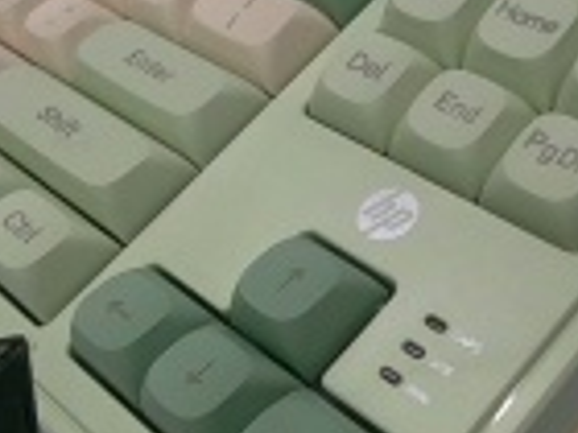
**Would you say point x=559, y=385 lies more than 190 millimetres from where the camera is?**
No.

**Guess how far point x=390, y=14 is from the lens. Answer in millimeters. A rough figure will do. Write numbers in words.**
One hundred fifty-nine millimetres.

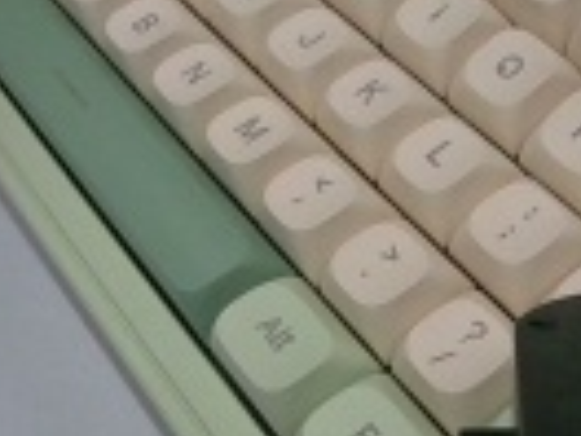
**Would you say point x=182, y=297 lies more than 300 millimetres from where the camera is?**
No.

**Guess how far point x=279, y=341 is from the lens. Answer in millimeters. A rough figure will do. Write numbers in words.**
One hundred forty-four millimetres.

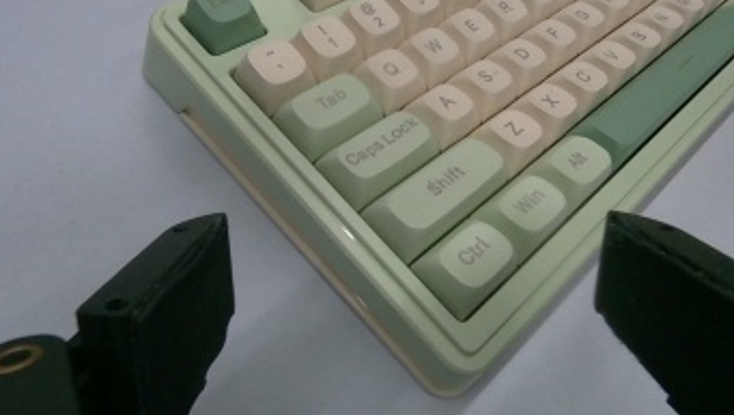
**Would you say point x=31, y=69 lies more than 100 millimetres from where the camera is?**
Yes.

**Guess how far point x=519, y=121 is from the lens. Answer in millimeters. A rough figure will do. Write numbers in words.**
One hundred forty-one millimetres.

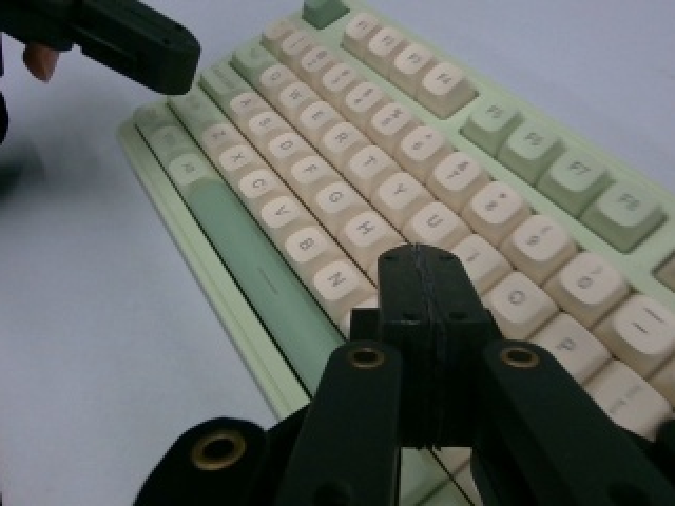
**Would you say point x=87, y=475 lies more than 400 millimetres from where the camera is?**
No.

**Guess how far point x=395, y=34 is from the lens. Answer in millimeters. A rough figure will do. Write numbers in words.**
One hundred ninety-five millimetres.

